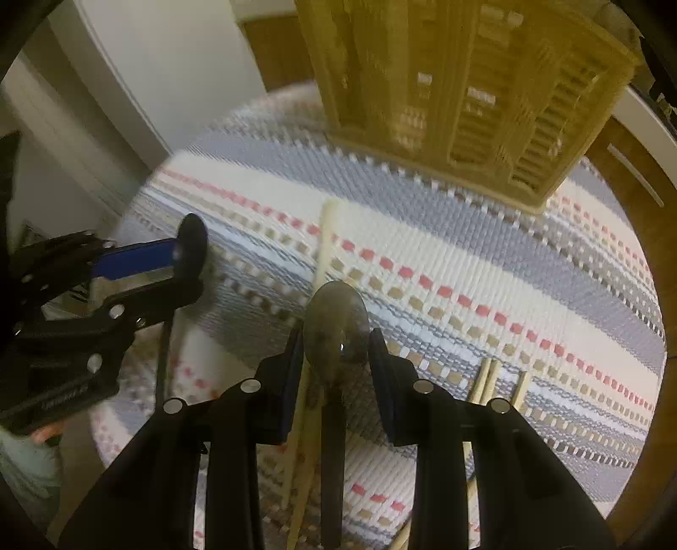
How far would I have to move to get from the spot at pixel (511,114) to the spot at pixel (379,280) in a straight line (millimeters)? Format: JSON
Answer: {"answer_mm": 124}
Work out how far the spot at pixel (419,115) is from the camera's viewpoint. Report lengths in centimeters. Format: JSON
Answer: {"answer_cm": 13.0}
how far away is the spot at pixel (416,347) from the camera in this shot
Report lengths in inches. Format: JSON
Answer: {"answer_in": 5.3}
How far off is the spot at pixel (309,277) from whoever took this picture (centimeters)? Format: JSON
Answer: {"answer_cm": 15.7}
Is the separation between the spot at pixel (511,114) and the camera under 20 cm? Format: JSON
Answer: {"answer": true}
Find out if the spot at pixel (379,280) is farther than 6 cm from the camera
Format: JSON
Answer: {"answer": true}
